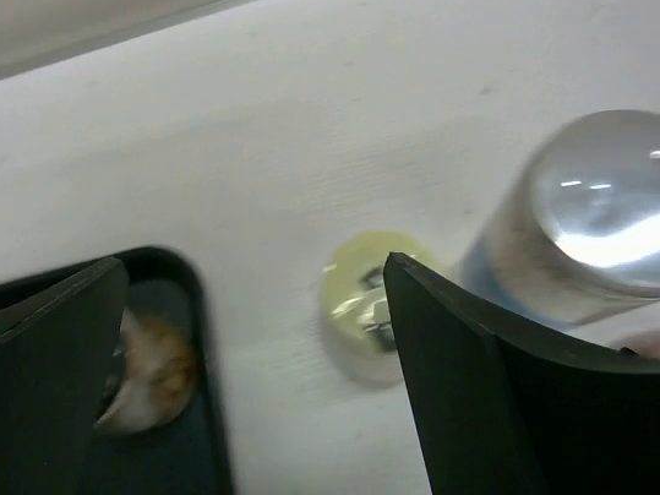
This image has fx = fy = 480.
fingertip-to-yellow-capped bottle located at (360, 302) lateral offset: 3.9cm right
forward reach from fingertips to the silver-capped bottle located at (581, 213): 0.5cm
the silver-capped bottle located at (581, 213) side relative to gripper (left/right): right
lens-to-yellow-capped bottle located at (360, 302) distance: 18.3cm
